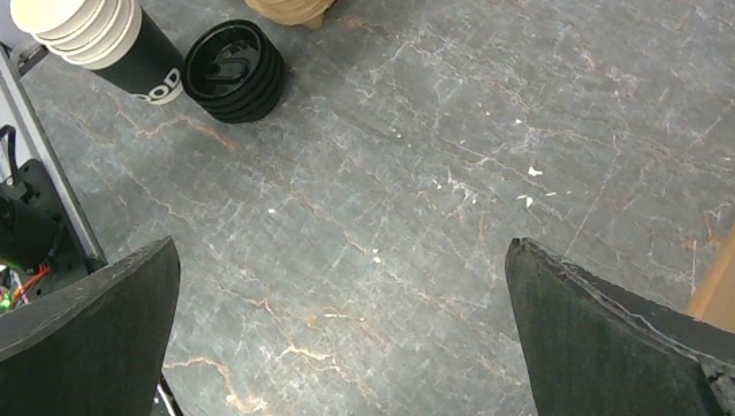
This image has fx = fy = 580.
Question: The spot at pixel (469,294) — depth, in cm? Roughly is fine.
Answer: Somewhere near 45 cm.

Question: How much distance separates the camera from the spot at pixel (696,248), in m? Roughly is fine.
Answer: That's 0.42 m.

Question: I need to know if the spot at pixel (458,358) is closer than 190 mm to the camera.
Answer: No.

